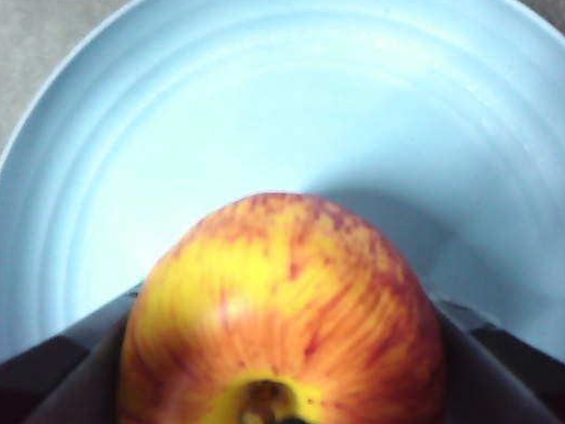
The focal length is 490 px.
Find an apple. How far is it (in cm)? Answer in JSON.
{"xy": [284, 311], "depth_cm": 8.0}
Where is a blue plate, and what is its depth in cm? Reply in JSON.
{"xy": [370, 78], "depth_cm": 14.8}
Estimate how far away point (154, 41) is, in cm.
15.7
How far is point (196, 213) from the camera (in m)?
0.162
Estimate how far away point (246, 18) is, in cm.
15.4
